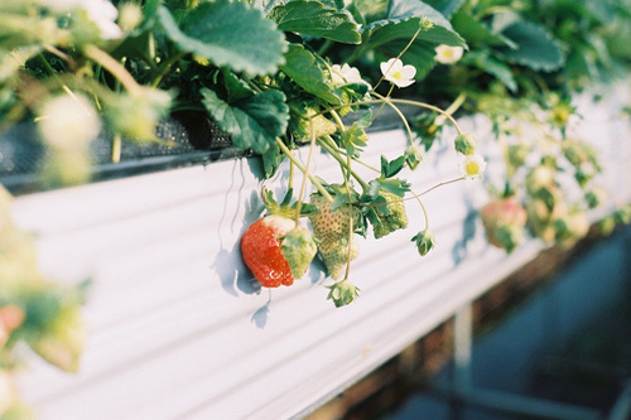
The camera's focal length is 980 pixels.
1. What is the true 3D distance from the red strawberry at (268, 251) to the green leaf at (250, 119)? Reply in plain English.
Best guess: 8.2 cm.
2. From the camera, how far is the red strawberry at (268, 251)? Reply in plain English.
The red strawberry at (268, 251) sits about 57.7 cm away.
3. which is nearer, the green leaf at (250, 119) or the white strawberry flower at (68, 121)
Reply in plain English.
That would be the white strawberry flower.
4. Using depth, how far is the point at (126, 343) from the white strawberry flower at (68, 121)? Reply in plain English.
Looks like 17.7 cm.
